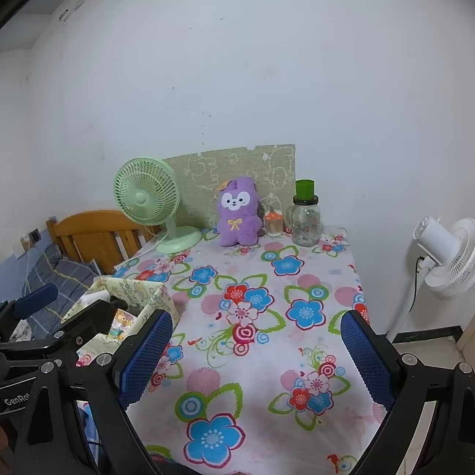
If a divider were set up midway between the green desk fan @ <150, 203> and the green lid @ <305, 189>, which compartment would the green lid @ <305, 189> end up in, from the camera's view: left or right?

right

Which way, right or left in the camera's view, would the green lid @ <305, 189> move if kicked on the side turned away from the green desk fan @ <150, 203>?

left

